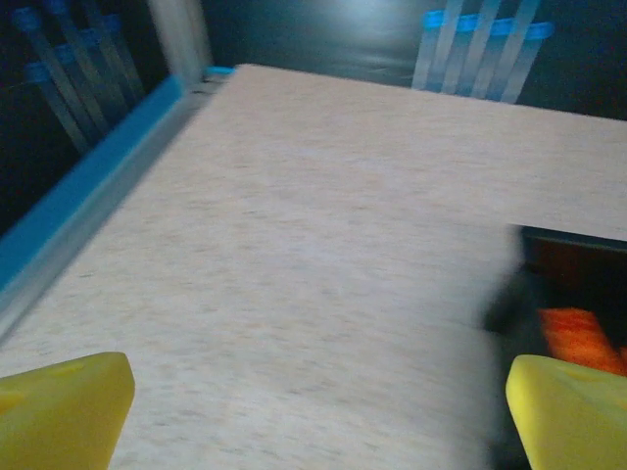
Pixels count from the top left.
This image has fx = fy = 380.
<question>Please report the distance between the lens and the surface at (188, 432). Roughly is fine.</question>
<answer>about 24 cm</answer>
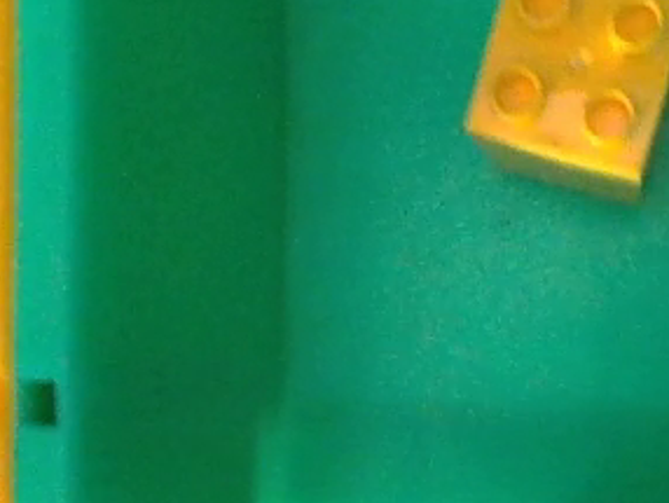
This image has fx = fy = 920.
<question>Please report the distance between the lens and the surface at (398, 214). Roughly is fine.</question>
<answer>about 20 cm</answer>
